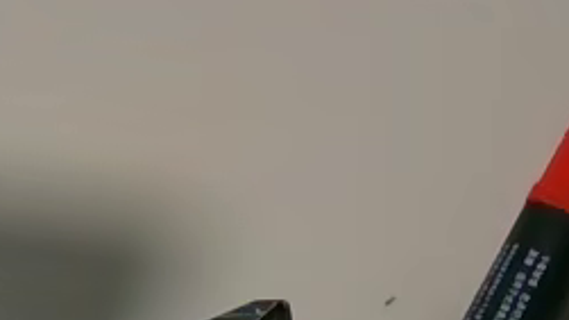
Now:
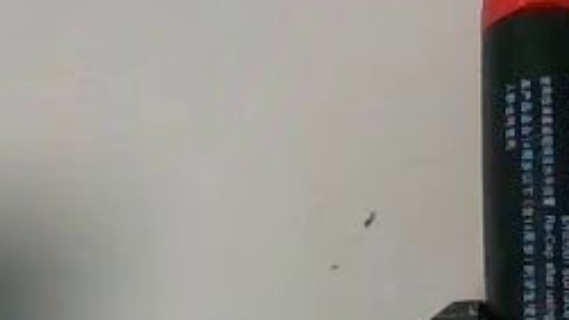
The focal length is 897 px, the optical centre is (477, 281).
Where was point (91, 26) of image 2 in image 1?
[234, 103]
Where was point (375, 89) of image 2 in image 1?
[415, 206]
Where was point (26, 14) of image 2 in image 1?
[191, 80]
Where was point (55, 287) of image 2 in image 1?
[154, 276]
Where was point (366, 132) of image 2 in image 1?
[400, 234]
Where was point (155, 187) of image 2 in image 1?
[245, 228]
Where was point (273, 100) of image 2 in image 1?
[344, 193]
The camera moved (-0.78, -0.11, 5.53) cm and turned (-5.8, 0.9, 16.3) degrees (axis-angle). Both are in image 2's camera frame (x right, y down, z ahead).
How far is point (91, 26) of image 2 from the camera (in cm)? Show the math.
Match in image 1: (234, 103)
Lens distortion: small
With the camera's turn undone = (234, 103) rotated by (5.8, -0.9, -16.3) degrees = (159, 87)
Shift in x = 159 − 91 = 68 px
Pixels from centre = 159 − 477 = -318 px
Depth = (focal length × move right − pixels from centre × move ahead) ÷ shift = (897 × (-0.78) − (-318) × 5.53) ÷ 68 = (-699.66 − (-1758.54)) ÷ 68 = 1058.88 ÷ 68 = 15.6 cm
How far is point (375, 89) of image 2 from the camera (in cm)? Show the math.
Match in image 1: (415, 206)
Lens distortion: small
With the camera's turn undone = (415, 206) rotated by (5.8, -0.9, -16.3) degrees = (368, 137)
Shift in y = 137 − 89 = 48 px
Pixels from centre = 137 − 281 = -144 px
Depth = (focal length × move down − pixels from centre × move ahead) ÷ shift = (897 × (-0.11) − (-144) × 5.53) ÷ 48 = (-98.67 − (-796.32)) ÷ 48 = 697.65 ÷ 48 = 14.5 cm
